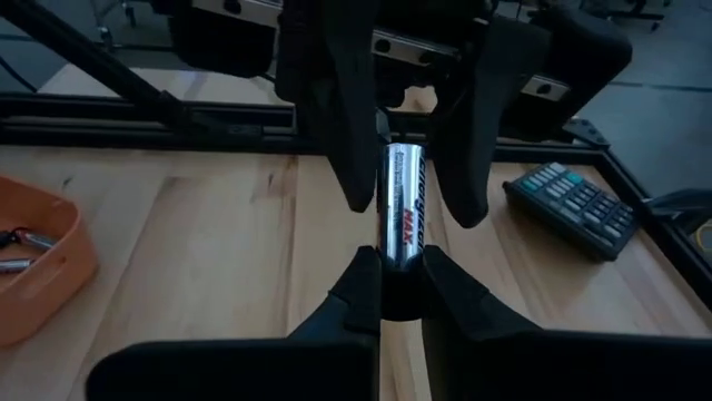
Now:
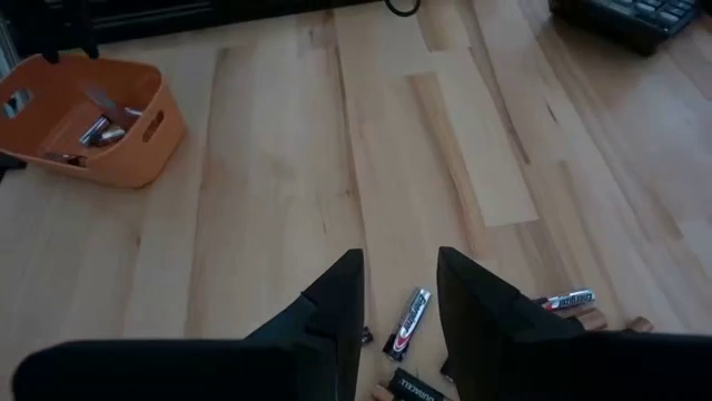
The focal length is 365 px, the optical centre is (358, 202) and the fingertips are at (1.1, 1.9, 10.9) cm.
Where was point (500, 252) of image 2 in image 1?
out of view
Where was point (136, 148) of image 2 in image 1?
[10, 304]
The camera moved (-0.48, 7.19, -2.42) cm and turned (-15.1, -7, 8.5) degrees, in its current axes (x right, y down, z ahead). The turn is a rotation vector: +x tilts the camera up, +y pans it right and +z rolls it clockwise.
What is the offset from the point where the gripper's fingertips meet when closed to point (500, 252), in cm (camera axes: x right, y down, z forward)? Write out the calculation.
In image 1: out of view, so can't triangulate
Estimated depth ≈ 26.8 cm
Right of the camera = (x - centre x) * depth / focal length = (500 - 358) * 26.8 / 365 = 10.4 cm
Down from the camera = (y - centre y) * depth / focal length = (252 - 202) * 26.8 / 365 = 3.7 cm
From the fingertips = (right, down, depth) - fingertips = (10.4, 3.7, 26.8) - (1.1, 1.9, 10.9) = (9.3, 1.8, 15.9) cm
Between the fingers? no
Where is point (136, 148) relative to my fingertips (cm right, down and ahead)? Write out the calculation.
In image 1: (10, 304)
Lens distortion: small
Corrected for the turn = (10, 304) rotated by (15.1, 7, -8.5) degrees = (110, 241)
Parallax in y = 241 - 148 = 93 px
Pixels from centre = 241 - 202 = 39 px
Depth = (focal length * move down - pixels from centre * move ahead) / parallax = (365 * 7.19 - 39 * (-2.42)) / 93 = (2624.35 - (-94.38)) / 93 = 2718.73 / 93 = 29.2 cm
Right of the camera ≈ -18.1 cm
Down from the camera ≈ -4.3 cm
From the fingertips = (right, down, depth) - fingertips = (-18.1, -4.3, 29.2) - (1.1, 1.9, 10.9) = (-19.2, -6.2, 18.3) cm
Between the fingers? no
